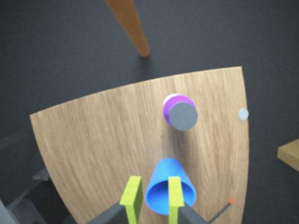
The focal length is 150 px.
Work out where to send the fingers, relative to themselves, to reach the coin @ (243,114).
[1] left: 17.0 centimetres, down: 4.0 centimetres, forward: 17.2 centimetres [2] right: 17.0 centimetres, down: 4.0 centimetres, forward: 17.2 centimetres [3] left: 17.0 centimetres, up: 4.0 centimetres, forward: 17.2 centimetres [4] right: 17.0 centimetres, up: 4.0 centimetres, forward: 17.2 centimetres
[4] right: 17.0 centimetres, up: 4.0 centimetres, forward: 17.2 centimetres
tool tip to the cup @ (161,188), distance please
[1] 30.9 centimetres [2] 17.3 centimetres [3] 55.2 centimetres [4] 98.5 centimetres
[2] 17.3 centimetres
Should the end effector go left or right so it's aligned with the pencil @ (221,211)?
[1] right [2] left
[1] right
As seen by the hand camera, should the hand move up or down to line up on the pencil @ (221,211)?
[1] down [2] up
[1] down
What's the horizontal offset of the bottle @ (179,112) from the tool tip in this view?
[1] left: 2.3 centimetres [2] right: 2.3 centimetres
[2] right: 2.3 centimetres
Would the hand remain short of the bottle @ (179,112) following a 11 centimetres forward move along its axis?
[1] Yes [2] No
[2] No
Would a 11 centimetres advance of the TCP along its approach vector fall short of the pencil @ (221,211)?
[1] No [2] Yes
[2] Yes
